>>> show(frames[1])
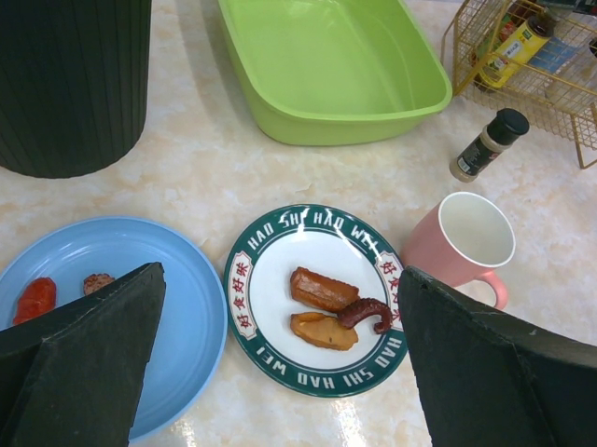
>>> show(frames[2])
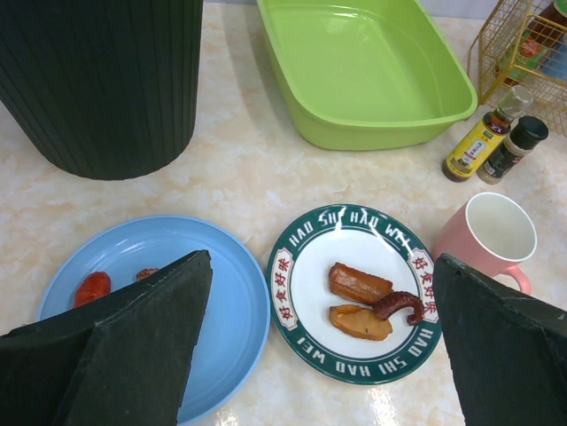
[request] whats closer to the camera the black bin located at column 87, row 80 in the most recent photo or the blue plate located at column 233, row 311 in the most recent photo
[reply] black bin
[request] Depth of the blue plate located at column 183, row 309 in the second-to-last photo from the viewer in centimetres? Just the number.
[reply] 37.1
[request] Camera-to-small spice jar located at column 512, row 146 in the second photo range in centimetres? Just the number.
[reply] 48.3
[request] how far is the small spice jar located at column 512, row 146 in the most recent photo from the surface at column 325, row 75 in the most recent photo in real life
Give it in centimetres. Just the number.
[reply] 29.5
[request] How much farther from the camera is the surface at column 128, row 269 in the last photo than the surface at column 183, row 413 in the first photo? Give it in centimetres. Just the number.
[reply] 5.5
